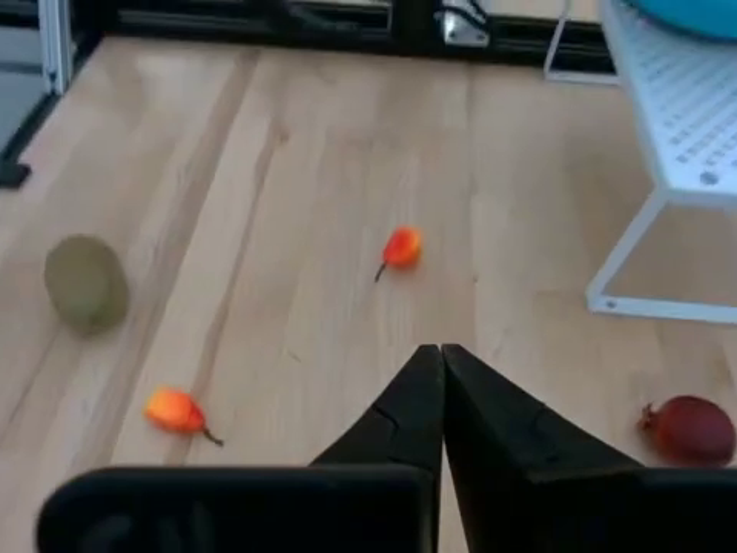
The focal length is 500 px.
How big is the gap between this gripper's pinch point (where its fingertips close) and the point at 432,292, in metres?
0.282

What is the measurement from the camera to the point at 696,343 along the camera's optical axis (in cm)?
36.4

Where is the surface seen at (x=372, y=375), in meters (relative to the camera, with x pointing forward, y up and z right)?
(0.349, -0.070, 0.003)

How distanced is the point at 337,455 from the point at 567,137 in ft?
1.658

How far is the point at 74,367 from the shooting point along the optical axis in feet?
1.151

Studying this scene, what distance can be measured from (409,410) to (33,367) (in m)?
0.369

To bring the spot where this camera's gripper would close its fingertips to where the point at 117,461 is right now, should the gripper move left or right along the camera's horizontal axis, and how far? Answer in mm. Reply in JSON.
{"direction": "left", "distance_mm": 173}

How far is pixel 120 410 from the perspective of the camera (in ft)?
1.097

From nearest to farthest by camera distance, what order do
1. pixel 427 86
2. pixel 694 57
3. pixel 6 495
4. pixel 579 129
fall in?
pixel 6 495 < pixel 694 57 < pixel 579 129 < pixel 427 86

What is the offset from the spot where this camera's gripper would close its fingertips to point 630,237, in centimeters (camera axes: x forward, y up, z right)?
(20.9, 4.5, 15.7)

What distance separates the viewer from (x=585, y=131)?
0.500 m

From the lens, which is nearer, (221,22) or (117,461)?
(117,461)

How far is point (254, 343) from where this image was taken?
0.363 m

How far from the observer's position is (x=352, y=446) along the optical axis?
0.205 ft

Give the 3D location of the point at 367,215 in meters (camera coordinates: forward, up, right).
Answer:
(0.432, 0.052, 0.000)

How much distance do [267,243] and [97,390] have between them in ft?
0.532

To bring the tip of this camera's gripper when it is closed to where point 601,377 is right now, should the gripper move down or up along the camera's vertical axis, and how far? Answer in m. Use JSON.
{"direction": "down", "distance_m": 0.053}

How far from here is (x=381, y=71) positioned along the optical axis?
55.1cm

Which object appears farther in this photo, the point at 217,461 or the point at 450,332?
the point at 450,332

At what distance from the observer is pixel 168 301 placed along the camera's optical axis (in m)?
0.382

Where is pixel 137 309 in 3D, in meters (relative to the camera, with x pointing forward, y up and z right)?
(0.378, -0.025, -0.173)

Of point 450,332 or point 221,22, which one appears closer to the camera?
point 450,332

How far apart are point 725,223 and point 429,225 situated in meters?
0.270

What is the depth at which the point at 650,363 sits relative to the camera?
14.00 inches

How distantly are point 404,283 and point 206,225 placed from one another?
0.574ft

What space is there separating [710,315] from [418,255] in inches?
9.21

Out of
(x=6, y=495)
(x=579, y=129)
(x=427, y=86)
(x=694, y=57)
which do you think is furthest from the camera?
(x=427, y=86)
